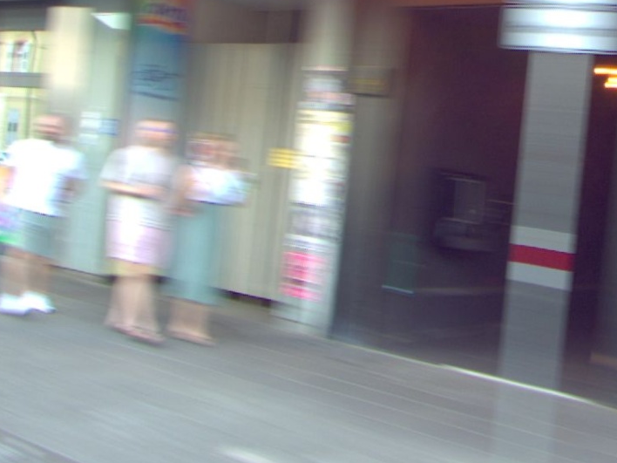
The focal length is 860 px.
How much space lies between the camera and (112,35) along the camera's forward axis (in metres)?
10.8

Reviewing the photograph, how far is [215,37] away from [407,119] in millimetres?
4341

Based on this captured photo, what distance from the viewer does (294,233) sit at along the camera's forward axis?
340 inches

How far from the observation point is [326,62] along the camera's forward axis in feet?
27.6

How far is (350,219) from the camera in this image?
8075 mm

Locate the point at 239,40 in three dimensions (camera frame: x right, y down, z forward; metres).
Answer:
(-0.85, -2.42, 11.86)

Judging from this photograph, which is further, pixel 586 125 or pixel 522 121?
pixel 586 125

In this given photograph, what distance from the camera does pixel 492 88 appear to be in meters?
9.20

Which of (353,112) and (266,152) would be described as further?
(266,152)

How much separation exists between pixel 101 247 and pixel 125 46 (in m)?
2.24

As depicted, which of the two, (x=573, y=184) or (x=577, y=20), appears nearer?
(x=577, y=20)

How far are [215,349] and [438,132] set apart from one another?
2.95 metres

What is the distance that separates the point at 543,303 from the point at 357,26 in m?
4.13

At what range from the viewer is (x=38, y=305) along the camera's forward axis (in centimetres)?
902

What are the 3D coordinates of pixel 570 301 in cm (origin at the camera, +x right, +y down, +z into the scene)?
(335, 87, 1074)

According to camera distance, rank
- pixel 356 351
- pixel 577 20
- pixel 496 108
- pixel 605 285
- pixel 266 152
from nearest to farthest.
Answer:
1. pixel 577 20
2. pixel 356 351
3. pixel 496 108
4. pixel 266 152
5. pixel 605 285

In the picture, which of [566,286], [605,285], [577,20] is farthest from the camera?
[605,285]

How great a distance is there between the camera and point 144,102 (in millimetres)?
10923

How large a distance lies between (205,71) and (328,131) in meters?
3.03

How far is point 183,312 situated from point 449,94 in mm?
3255

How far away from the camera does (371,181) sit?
7918 mm

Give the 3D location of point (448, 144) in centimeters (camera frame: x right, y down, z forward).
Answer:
(142, -85, 874)

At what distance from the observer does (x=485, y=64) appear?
9066 millimetres
